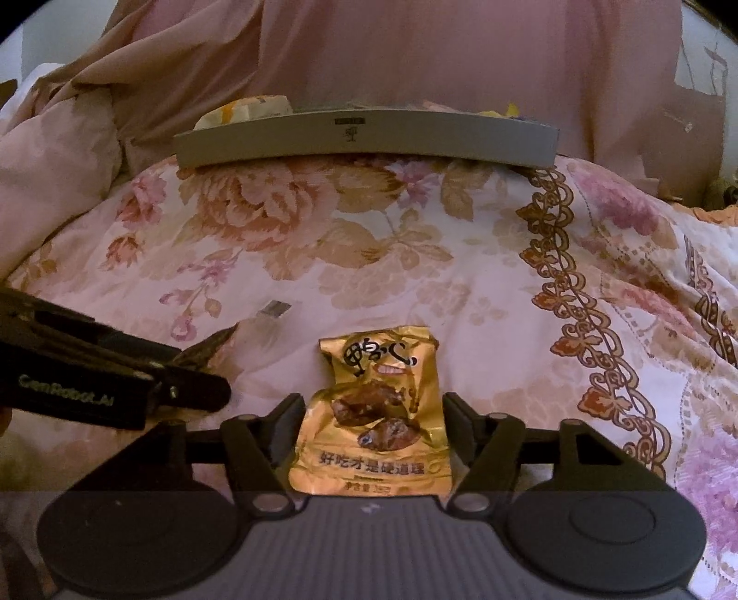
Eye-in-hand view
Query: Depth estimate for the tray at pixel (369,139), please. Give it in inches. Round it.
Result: I'd say 9 inches.
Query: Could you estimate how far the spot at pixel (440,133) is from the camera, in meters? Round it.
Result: Close to 0.23 meters.
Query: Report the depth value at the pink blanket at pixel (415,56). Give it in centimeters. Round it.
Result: The camera is 41 centimeters from the pink blanket at pixel (415,56).
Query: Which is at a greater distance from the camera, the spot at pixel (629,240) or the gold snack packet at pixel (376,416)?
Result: I think the spot at pixel (629,240).
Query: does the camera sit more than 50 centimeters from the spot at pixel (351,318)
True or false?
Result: False.
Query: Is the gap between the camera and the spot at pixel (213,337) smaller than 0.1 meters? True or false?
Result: False.
